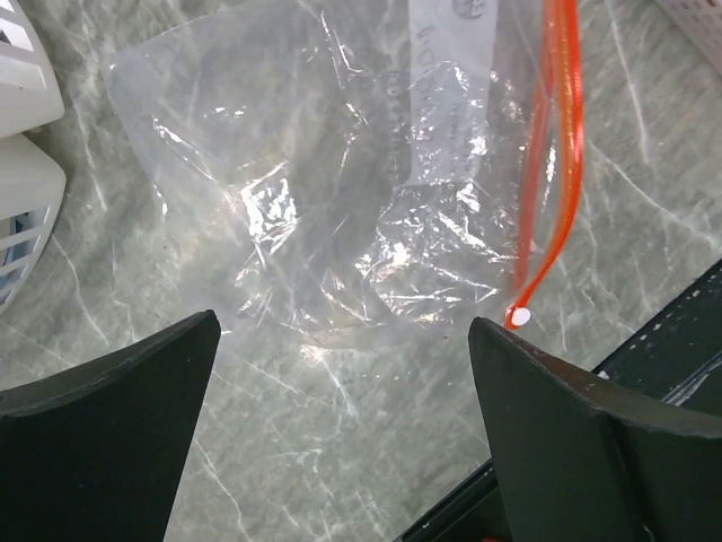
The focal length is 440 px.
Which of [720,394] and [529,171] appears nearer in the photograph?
[529,171]

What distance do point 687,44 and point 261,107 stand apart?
291 mm

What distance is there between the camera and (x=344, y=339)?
34.5cm

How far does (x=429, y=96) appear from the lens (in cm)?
29.8

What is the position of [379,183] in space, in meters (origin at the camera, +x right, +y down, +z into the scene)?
(0.014, -0.064, 0.313)

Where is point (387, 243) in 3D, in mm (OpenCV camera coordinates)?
(21, -22, 325)

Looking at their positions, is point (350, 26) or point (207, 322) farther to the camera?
point (350, 26)

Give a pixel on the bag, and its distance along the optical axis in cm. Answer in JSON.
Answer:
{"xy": [339, 215], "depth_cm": 31.8}

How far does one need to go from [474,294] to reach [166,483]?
0.879 ft

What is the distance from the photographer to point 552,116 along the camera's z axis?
0.305 meters

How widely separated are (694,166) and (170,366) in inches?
14.69

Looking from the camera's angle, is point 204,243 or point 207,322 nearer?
point 207,322

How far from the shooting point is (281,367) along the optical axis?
349 millimetres

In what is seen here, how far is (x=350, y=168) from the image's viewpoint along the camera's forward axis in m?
0.309

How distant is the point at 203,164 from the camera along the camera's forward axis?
304mm

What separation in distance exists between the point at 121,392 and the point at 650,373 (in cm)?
40.4

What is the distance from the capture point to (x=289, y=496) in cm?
38.5

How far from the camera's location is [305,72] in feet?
0.952
